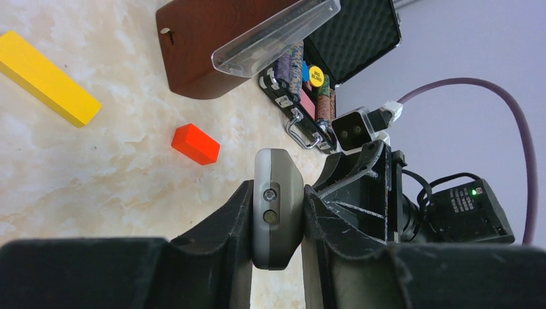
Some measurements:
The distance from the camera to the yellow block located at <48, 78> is 0.211 m.
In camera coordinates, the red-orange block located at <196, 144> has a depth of 0.313 m.
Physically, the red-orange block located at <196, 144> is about 0.057 m in length.
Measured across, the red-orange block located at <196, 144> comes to 0.035 m.
